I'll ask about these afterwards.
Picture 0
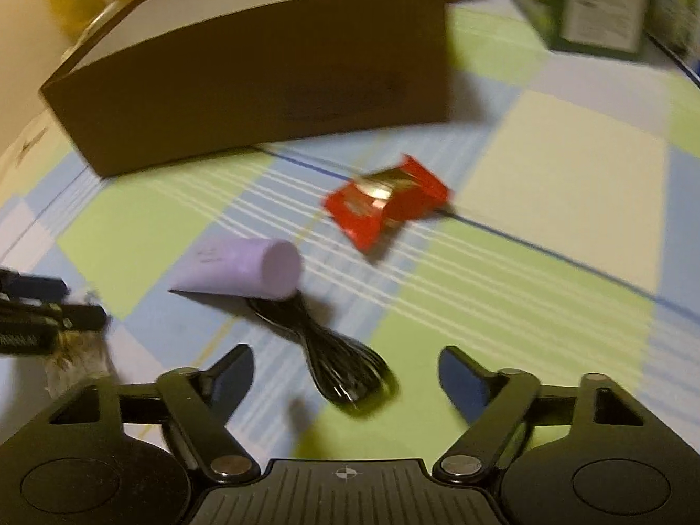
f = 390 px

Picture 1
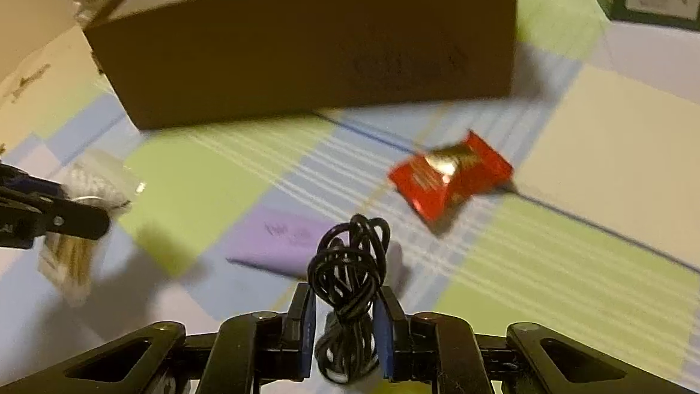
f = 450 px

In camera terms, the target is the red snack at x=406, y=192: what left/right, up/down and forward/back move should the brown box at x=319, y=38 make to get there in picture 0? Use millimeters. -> right by 55 millimeters / down by 109 millimeters / back by 3 millimeters
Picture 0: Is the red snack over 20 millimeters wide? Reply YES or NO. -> YES
